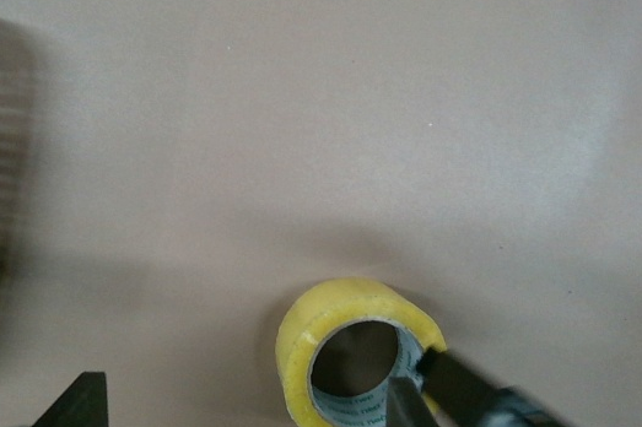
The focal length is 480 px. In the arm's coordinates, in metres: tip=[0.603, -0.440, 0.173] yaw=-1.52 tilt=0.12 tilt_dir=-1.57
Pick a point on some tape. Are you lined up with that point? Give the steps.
Tape: pixel (345, 425)
Going straight down, the gripper lands at: (233, 288)
Error right in the picture ≈ 0.070 m
Error up in the picture ≈ -0.085 m
Picture right, in the arm's axes = (cos(yaw), sin(yaw)) = (cos(-1.52), sin(-1.52)) = (0.051, -0.999)
Picture up, in the arm's axes = (-sin(yaw), cos(yaw)) = (0.999, 0.051)
Move = error right × picture right + error up × picture up = 0.070 × (0.051, -0.999) + (-0.085) × (0.999, 0.051) = (-0.081, -0.074) m
New position = tip + move = (0.603, -0.440) + (-0.081, -0.074) = (0.522, -0.514) m
Length of the move = √((-0.081)² + (-0.074)²) = 0.110 m
Lined up (within 0.02 m)? 0.110 ≥ 0.02, so no
